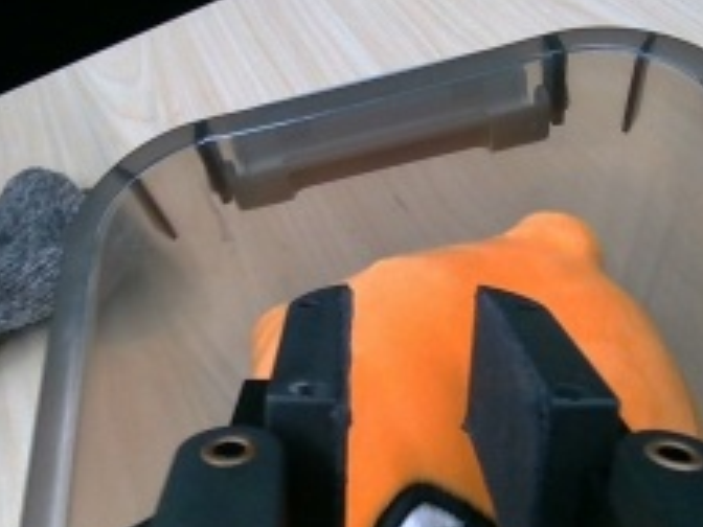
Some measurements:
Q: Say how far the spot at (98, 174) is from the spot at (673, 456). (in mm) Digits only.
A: 361
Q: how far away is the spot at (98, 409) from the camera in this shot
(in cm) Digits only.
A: 14.3
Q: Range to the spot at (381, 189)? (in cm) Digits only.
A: 19.8
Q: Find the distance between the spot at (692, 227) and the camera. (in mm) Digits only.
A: 178
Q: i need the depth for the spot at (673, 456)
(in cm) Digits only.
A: 6.8
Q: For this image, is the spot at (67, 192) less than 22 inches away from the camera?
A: yes
